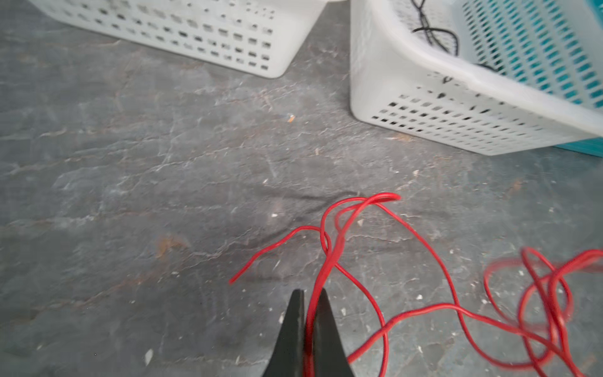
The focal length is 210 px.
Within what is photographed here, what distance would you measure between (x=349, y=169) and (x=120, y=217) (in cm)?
18.0

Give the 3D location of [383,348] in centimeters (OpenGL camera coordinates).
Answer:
(5.9, -11.6, -15.8)

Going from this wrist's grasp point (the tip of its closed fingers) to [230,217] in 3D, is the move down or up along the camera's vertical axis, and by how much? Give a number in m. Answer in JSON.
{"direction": "up", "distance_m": 0.026}

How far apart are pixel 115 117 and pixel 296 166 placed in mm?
143

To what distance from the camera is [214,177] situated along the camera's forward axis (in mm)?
165

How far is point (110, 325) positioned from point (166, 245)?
0.153 ft

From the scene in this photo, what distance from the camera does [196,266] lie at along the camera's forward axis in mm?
143

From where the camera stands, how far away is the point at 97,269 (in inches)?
5.05

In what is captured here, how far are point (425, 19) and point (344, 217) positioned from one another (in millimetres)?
334

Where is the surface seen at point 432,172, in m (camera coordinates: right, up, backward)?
(0.141, 0.010, -0.231)

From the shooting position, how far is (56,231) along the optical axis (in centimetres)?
12.9

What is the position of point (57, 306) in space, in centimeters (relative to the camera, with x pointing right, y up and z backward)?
(-13.9, -6.5, -11.8)

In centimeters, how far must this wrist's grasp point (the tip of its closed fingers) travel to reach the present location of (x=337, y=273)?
7.8

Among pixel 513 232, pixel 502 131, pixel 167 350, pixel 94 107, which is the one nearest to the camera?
pixel 167 350

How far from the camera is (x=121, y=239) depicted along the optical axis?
136 millimetres

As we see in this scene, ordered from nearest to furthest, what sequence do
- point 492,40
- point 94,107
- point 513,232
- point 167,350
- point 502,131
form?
point 167,350, point 94,107, point 502,131, point 513,232, point 492,40

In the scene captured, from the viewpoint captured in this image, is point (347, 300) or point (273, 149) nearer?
point (347, 300)

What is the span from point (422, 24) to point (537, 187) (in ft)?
0.87

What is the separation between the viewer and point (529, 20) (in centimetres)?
26.4

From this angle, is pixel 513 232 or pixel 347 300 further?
pixel 513 232

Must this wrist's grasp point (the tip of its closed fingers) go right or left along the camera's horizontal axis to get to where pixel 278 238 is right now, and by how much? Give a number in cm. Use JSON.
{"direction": "left", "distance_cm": 2.0}

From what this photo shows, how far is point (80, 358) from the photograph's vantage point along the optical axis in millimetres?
114

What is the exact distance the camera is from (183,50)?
179 mm

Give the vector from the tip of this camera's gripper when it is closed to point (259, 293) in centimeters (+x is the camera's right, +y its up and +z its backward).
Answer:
(-3.1, -2.2, -5.3)

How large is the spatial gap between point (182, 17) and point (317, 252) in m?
0.18

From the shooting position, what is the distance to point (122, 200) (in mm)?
143

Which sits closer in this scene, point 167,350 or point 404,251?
point 167,350
